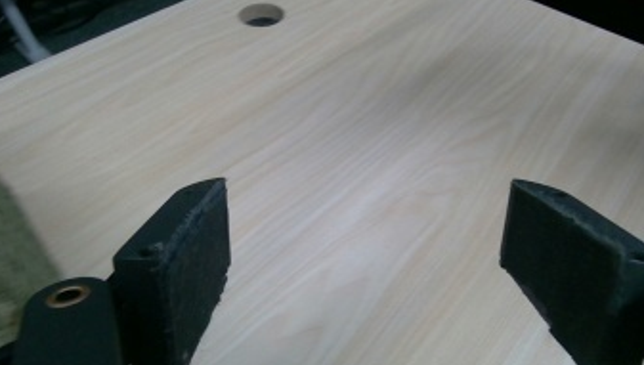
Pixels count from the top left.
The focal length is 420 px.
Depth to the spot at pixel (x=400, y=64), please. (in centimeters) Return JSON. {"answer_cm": 40.2}
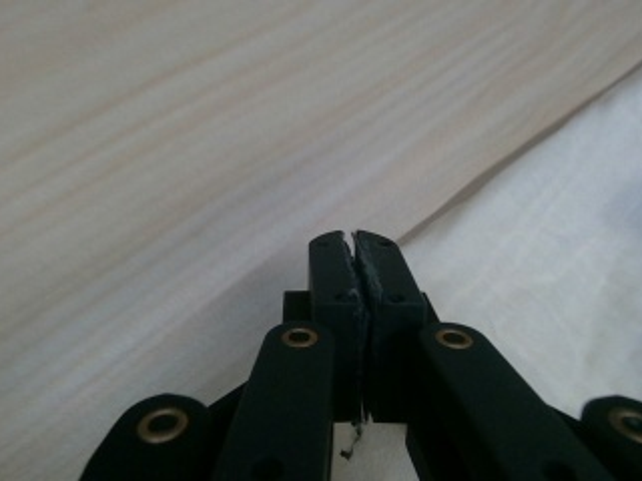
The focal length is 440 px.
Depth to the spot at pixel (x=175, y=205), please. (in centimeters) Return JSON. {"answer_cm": 13.6}
